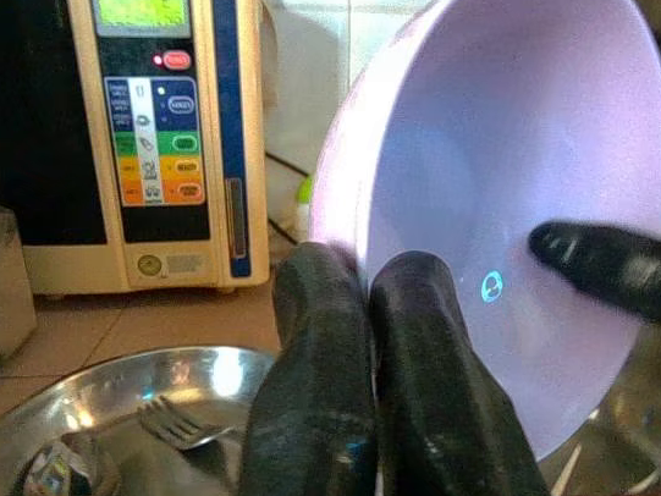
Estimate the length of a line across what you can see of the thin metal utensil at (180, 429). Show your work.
Actual size ≈ 2.2 cm
Opposite edges: (173, 446), (187, 414)
Size in pixels = √((187 - 173)² + (446 - 414)²) = 35 px
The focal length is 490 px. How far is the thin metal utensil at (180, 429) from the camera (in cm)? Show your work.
Depth = focal length · actual size / size in pixels = 490 · 2.2 / 35 = 30.8 cm
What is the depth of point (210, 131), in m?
0.398
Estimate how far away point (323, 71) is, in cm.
55.4
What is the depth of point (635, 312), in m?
0.183
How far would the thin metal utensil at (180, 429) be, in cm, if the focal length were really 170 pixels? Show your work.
Depth = focal length · actual size / size in pixels = 170 · 2.2 / 35 = 10.7 cm
